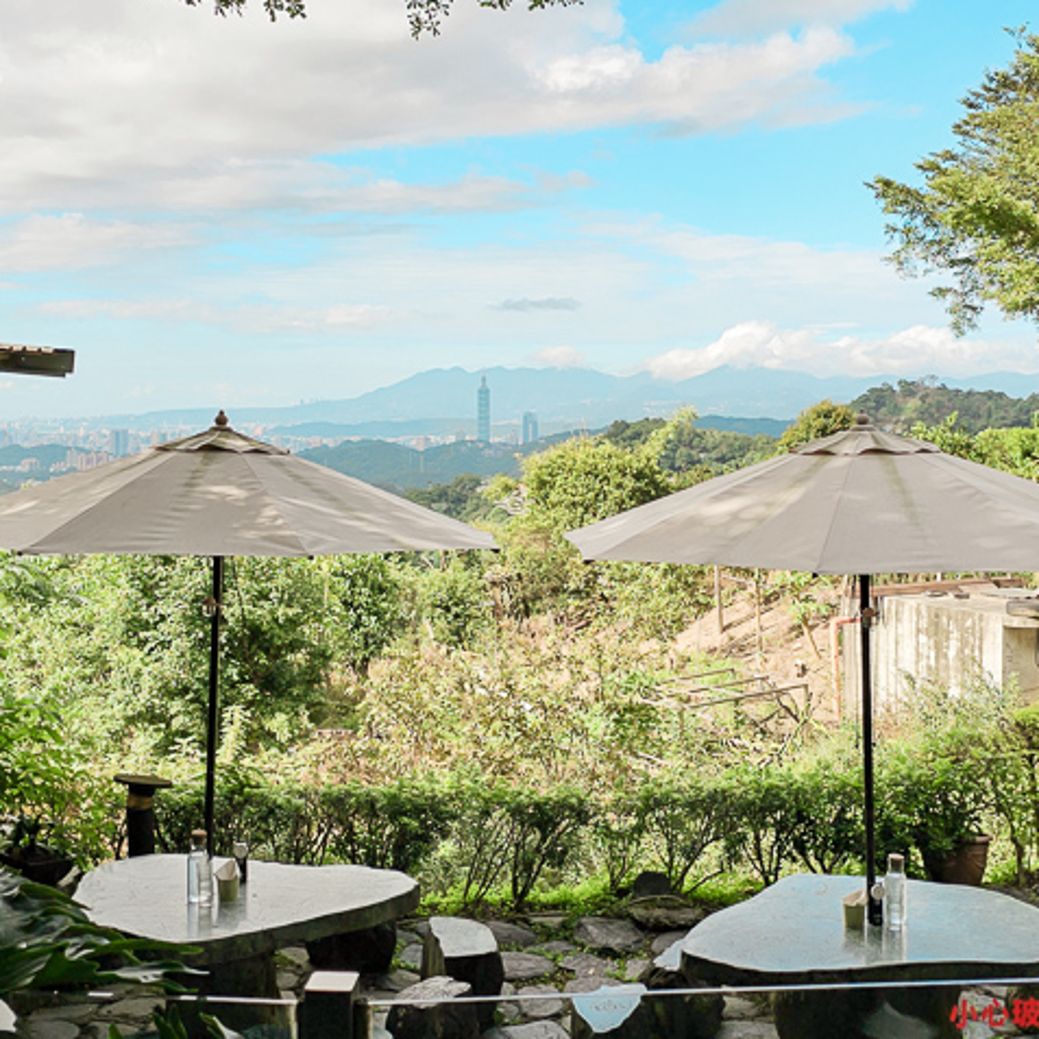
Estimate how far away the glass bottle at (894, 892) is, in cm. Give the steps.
Edges: (895, 852), (894, 932)
Actual size ≈ 27.8 cm
Apparent size = √((895 - 894)² + (932 - 852)²) = 80 px
Focal length ≈ 1350 px
Distance = focal length × actual size / apparent size = 1350 × 27.8 / 80 = 469.1 cm
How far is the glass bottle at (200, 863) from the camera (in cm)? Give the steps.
Edges: (201, 829), (200, 906)
Actual size ≈ 27.9 cm
Apparent size = √((201 - 200)² + (906 - 829)²) = 77 px
Distance = focal length × actual size / apparent size = 1350 × 27.9 / 77 = 489.2 cm
